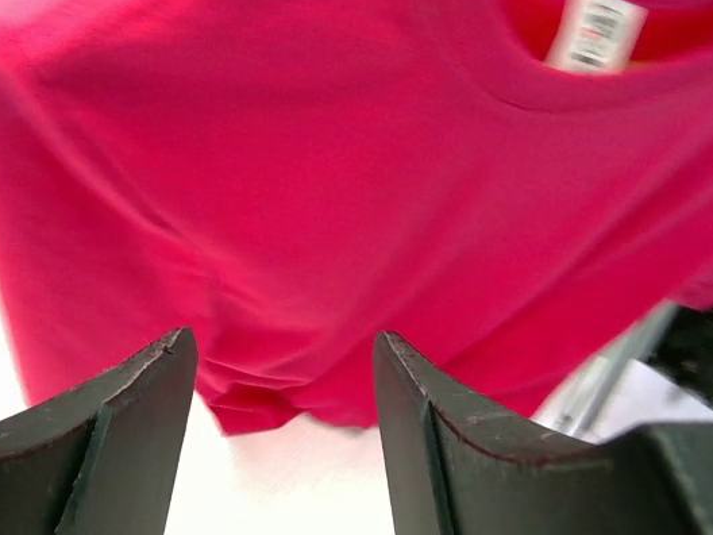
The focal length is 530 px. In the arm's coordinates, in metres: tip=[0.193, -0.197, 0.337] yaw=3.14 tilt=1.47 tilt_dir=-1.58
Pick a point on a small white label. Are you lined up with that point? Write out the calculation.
Small white label: at (601, 24)
Spot straight below the gripper: (289, 525)
Offset right in the image ≈ 0.112 m
Offset up in the image ≈ 0.113 m
Image right, in the arm's axes = (cos(yaw), sin(yaw)) = (cos(3.14), sin(3.14)) = (-1.000, 0.002)
Image up, in the arm's axes = (-sin(yaw), cos(yaw)) = (-0.002, -1.000)
Move = offset right × image right + offset up × image up = 0.112 × (-1.000, 0.002) + 0.113 × (-0.002, -1.000) = (-0.112, -0.113) m
New position = tip + move = (0.193, -0.197) + (-0.112, -0.113) = (0.081, -0.310) m
Distance to move = √((-0.112)² + (-0.113)²) = 0.159 m
Lined up (within 0.02 m)? 0.159 ≥ 0.02, so no
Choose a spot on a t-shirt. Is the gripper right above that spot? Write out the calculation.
T-shirt: at (292, 154)
Spot straight below the gripper: (289, 525)
Offset right in the image ≈ 0.001 m
Offset up in the image ≈ 0.074 m
Image right, in the arm's axes = (cos(yaw), sin(yaw)) = (cos(3.14), sin(3.14)) = (-1.000, 0.002)
Image up, in the arm's axes = (-sin(yaw), cos(yaw)) = (-0.002, -1.000)
Move = offset right × image right + offset up × image up = 0.001 × (-1.000, 0.002) + 0.074 × (-0.002, -1.000) = (-0.001, -0.074) m
New position = tip + move = (0.193, -0.197) + (-0.001, -0.074) = (0.192, -0.271) m
Distance to move = √((-0.001)² + (-0.074)²) = 0.074 m
Lined up (within 0.02 m)? 0.074 ≥ 0.02, so no
